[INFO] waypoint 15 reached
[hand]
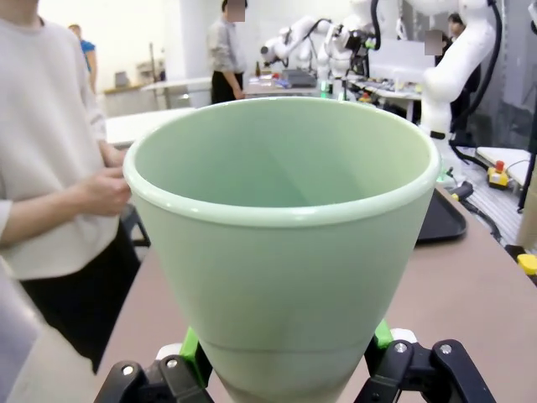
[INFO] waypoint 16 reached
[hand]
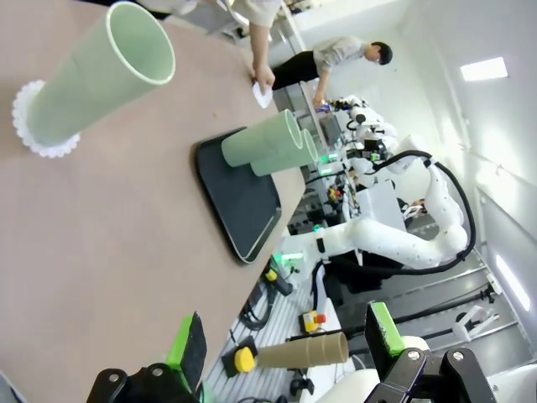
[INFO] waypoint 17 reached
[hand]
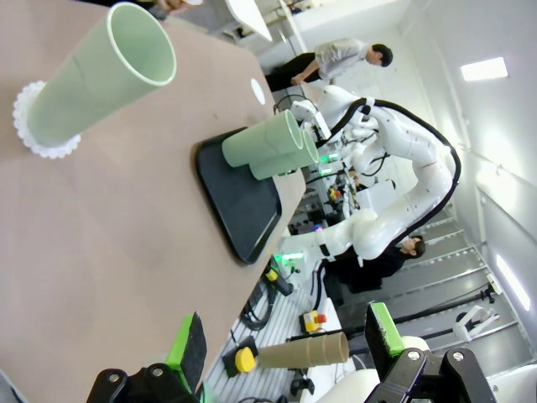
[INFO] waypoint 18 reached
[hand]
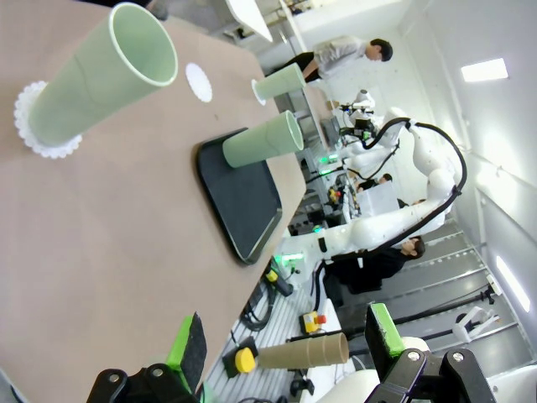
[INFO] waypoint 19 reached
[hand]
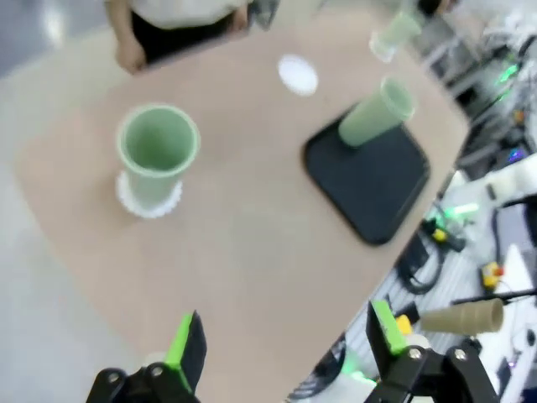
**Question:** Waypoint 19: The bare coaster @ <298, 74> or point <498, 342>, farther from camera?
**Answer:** Point <498, 342>, it's more distant.

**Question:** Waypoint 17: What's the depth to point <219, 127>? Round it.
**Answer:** It's 67 centimeters away.

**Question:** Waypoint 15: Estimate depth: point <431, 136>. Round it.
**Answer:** I'd say 91 centimeters.

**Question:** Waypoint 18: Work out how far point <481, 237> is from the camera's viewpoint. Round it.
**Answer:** It's roughly 380 centimeters from the lens.

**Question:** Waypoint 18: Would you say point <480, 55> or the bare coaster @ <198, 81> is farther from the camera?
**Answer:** point <480, 55>

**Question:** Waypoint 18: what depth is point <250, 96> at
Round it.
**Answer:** Close to 92 centimeters.

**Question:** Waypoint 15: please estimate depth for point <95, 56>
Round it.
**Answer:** Depth: 268 centimeters.

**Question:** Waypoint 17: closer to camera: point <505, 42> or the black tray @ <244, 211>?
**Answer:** The black tray @ <244, 211> is nearer the lens.

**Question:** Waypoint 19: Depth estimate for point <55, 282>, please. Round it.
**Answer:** About 38 centimeters.

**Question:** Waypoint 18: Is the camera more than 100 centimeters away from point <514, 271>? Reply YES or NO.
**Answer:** YES.

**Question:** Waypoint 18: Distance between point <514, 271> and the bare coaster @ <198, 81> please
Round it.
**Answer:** Close to 422 centimeters.

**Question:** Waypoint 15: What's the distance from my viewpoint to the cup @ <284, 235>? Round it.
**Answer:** About 5 centimeters from the camera.

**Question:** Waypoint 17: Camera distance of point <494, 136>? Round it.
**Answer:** That's 276 centimeters.

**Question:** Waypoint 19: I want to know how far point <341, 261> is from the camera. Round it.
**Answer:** It's roughly 55 centimeters from the lens.

